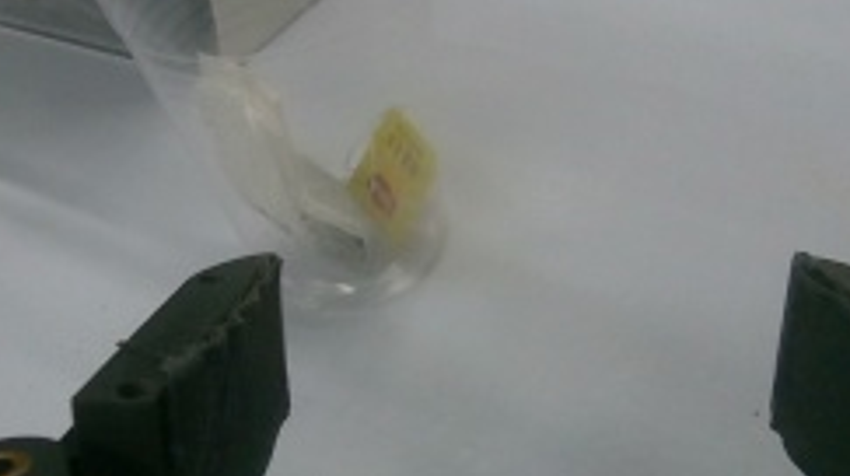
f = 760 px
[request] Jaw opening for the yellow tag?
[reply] 1.8 cm
